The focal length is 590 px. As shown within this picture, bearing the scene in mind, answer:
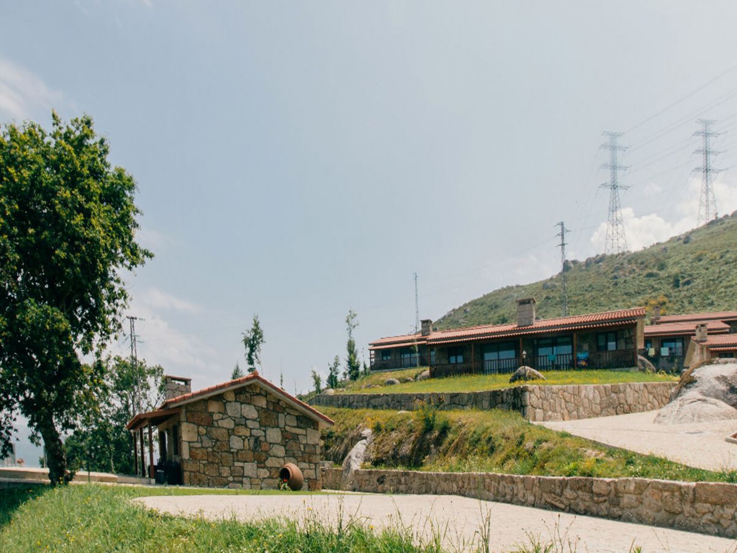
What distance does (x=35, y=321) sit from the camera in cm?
1725

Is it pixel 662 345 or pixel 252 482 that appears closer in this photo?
pixel 252 482

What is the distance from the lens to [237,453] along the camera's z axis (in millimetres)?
19692

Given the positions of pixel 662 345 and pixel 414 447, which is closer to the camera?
pixel 414 447

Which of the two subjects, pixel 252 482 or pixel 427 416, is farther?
pixel 427 416

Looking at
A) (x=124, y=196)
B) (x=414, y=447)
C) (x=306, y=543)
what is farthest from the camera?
(x=414, y=447)

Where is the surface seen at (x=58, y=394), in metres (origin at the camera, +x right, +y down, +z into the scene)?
(-9.91, 3.78, 18.96)

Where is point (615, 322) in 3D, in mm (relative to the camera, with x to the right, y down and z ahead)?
(14155, 2659, 33952)

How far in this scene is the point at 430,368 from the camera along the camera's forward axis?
4256cm

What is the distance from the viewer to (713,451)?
14880mm

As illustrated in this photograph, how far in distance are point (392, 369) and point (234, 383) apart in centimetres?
4289

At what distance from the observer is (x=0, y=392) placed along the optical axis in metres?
18.7

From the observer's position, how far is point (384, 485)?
73.0ft

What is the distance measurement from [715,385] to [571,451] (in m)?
8.17

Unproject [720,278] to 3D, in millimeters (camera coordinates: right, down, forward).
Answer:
(43338, 199, 73076)

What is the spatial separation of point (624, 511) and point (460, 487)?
244 inches

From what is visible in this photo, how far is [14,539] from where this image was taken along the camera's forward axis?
12.2 m

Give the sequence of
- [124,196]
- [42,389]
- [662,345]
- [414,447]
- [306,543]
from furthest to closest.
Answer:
[662,345]
[414,447]
[124,196]
[42,389]
[306,543]

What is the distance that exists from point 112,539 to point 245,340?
150ft

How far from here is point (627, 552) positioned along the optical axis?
841 centimetres

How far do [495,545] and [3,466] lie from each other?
96.1ft

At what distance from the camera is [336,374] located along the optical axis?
5869 centimetres

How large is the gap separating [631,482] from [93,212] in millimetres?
17203
